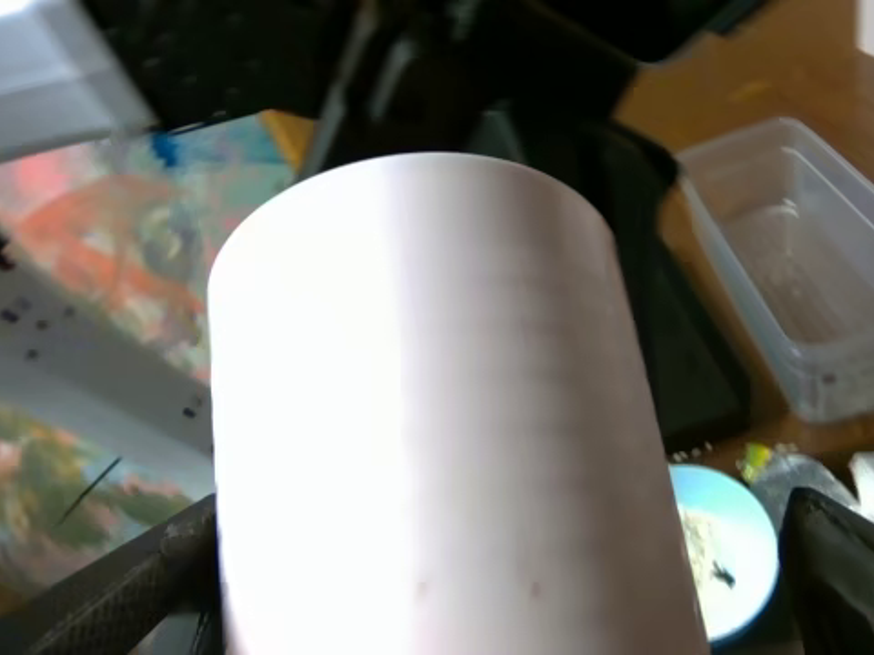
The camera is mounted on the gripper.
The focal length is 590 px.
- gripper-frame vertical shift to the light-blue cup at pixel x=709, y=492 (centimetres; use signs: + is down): 20.4
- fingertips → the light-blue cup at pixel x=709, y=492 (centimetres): 35.2
